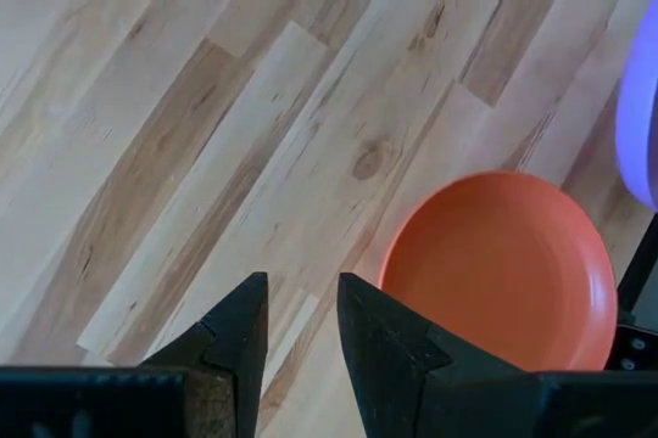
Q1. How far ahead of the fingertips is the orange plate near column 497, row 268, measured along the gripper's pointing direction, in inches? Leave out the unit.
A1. 7.5

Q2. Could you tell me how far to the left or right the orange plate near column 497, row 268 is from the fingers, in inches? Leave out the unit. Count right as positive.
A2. +6.8

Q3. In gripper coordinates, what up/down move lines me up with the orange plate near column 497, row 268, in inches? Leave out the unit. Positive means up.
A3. -3.5

